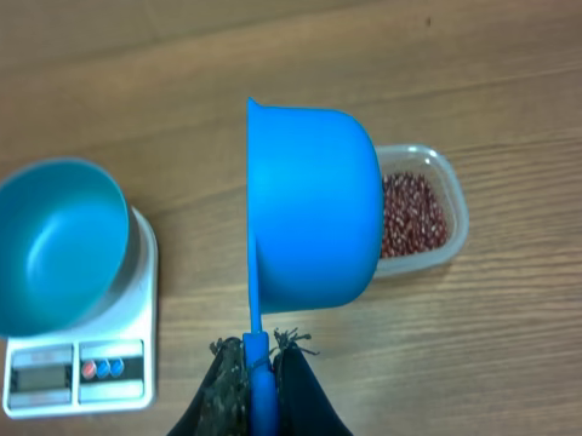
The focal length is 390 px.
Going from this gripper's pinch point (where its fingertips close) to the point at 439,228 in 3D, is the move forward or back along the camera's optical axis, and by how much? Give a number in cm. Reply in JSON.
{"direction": "forward", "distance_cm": 27.0}

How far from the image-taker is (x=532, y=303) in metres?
0.381

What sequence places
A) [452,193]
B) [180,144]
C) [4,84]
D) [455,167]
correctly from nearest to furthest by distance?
1. [452,193]
2. [455,167]
3. [180,144]
4. [4,84]

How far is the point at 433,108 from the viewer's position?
0.473 m

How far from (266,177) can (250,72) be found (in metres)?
0.462

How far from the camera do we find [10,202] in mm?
376

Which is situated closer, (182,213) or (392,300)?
(392,300)

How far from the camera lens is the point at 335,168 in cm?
10.7

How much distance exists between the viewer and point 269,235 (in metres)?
0.100

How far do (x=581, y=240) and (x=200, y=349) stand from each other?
0.392 m

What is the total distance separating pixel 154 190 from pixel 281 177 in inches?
15.67

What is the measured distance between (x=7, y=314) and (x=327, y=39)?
0.488 metres

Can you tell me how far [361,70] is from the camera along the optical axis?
50.4cm

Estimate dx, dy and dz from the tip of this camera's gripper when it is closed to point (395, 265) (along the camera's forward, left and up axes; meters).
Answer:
(0.244, -0.093, -0.006)

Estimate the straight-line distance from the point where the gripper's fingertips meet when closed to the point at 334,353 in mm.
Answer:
303

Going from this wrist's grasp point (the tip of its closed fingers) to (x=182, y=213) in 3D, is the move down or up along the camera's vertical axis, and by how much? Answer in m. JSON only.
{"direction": "up", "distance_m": 0.039}

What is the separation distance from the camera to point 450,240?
34.2cm

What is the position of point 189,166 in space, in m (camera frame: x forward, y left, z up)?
(0.474, 0.124, 0.063)

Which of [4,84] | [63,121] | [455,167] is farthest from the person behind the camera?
[4,84]

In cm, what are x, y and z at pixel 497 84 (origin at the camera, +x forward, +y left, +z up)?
(47.8, -24.6, 16.0)

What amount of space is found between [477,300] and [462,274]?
2.8cm

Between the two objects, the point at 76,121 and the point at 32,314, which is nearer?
the point at 32,314

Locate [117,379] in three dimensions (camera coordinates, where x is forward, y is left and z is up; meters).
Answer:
(0.369, 0.167, -0.156)

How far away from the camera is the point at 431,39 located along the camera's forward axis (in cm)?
51.4

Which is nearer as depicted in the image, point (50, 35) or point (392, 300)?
point (392, 300)

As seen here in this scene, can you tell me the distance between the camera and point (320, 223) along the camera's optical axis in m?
0.103

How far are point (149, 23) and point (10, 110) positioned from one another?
23.6cm
